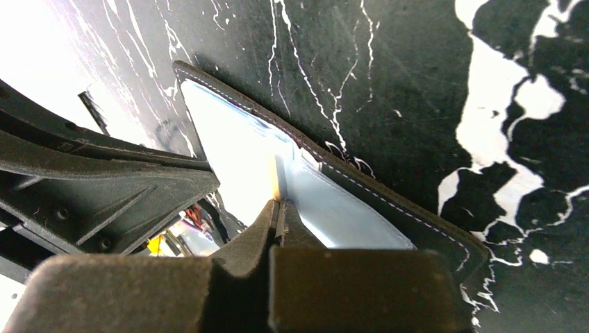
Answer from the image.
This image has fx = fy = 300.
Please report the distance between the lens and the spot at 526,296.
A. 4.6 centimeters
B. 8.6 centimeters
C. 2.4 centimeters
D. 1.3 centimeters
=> B. 8.6 centimeters
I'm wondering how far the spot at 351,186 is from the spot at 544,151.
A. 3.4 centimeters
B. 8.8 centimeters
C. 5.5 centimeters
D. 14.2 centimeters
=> C. 5.5 centimeters
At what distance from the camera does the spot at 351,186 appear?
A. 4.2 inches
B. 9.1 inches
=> A. 4.2 inches
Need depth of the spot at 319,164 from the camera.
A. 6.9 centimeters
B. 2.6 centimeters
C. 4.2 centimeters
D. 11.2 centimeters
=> D. 11.2 centimeters
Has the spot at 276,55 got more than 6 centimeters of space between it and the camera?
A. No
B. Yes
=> B. Yes
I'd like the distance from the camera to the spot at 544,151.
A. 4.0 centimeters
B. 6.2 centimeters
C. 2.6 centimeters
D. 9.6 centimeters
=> B. 6.2 centimeters
